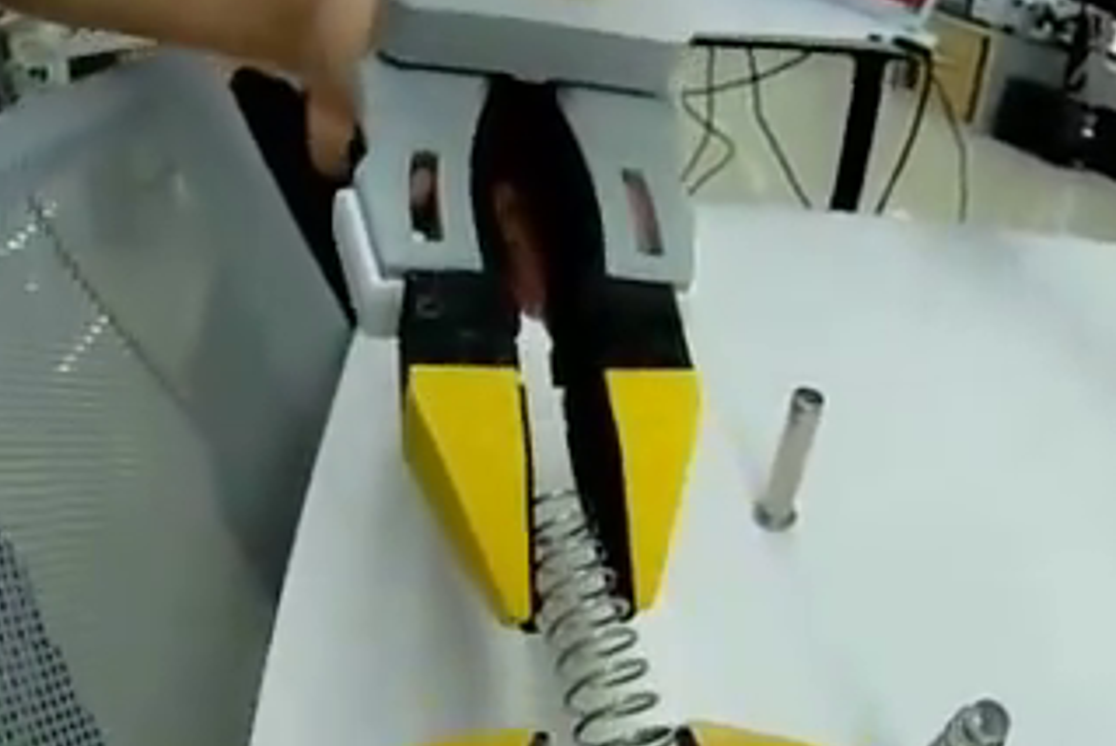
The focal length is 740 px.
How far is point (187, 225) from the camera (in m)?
0.279
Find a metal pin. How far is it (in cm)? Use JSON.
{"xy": [778, 506], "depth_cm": 27.4}
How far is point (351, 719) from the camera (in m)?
0.202
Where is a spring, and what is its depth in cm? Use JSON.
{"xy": [575, 586], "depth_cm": 13.0}
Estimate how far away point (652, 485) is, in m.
0.141
